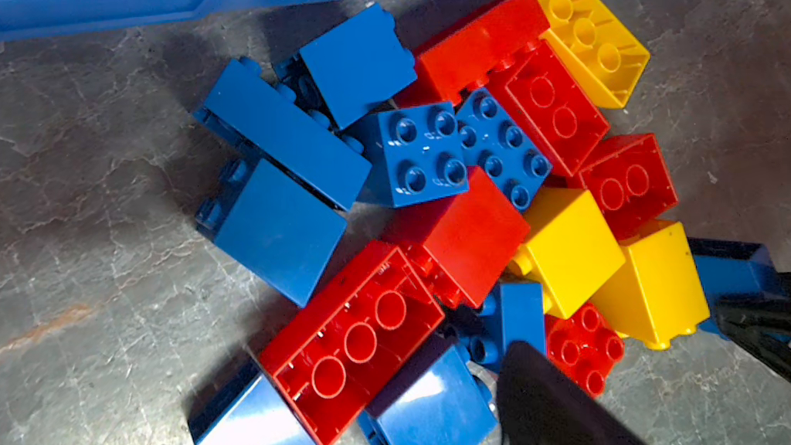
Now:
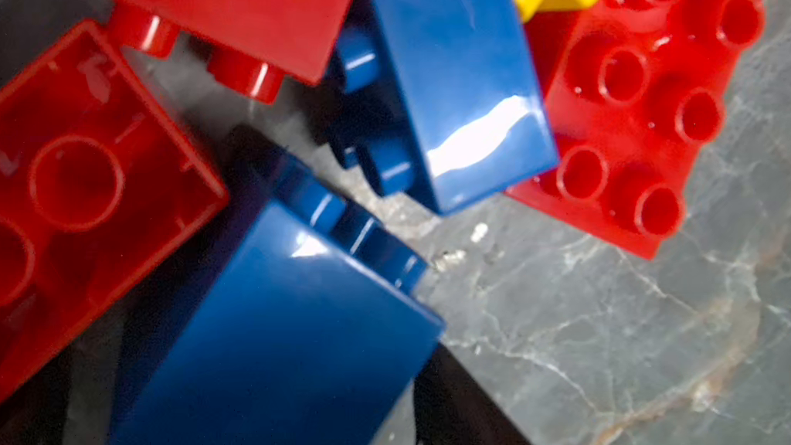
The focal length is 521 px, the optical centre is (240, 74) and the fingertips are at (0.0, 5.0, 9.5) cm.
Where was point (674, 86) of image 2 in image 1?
[587, 366]
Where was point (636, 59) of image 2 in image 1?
[575, 347]
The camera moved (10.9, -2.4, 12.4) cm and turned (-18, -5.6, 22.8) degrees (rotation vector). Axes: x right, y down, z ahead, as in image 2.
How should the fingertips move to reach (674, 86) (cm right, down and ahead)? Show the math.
Match in image 1: (587, 366)
Lens distortion: small, but non-square pixels can throw off triangulation
Depth: about 8.7 cm
Right of the camera = (x - centre x) * depth / focal length = (674 - 240) * 8.7 / 521 = 7.2 cm
Down from the camera = (y - centre y) * depth / focal length = (86 - 74) * 8.7 / 521 = 0.2 cm
Offset = (right, down, depth) - fingertips = (7.2, 0.2, 8.7) - (0.0, 5.0, 9.5) = (7.2, -4.8, -0.8) cm
Is that point where the fingertips would close? no
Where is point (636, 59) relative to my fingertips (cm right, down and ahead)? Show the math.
Match in image 1: (575, 347)
Lens distortion: small
With the camera's turn undone = (575, 347) rotated by (18, 5.6, -22.8) degrees = (674, 24)
Shift in x = 674 - 636 = 38 px
Pixels from centre = 674 - 240 = 434 px
Depth = (focal length * move right - pixels from centre * move ahead) / shift = (521 * 10.9 - 434 * 12.4) / 38 = (5678.9 - 5381.6) / 38 = 297.3 / 38 = 7.8 cm
Right of the camera = (x - centre x) * depth / focal length = (636 - 240) * 7.8 / 521 = 5.9 cm
Down from the camera = (y - centre y) * depth / focal length = (59 - 74) * 7.8 / 521 = -0.2 cm
Offset = (right, down, depth) - fingertips = (5.9, -0.2, 7.8) - (0.0, 5.0, 9.5) = (5.9, -5.2, -1.7) cm
Is that point where the fingertips would close? no
